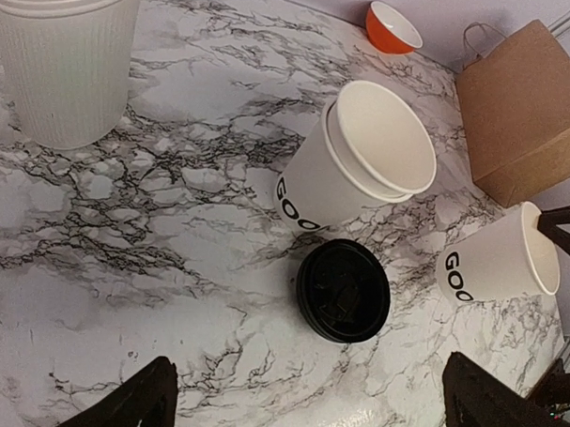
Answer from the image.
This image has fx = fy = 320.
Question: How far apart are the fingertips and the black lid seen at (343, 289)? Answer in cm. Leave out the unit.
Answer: 17.8

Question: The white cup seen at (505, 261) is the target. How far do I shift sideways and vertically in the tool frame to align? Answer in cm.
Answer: right 16.3, then down 4.4

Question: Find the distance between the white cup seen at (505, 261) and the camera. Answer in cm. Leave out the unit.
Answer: 22.5

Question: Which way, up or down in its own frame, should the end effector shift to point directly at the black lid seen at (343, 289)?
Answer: down

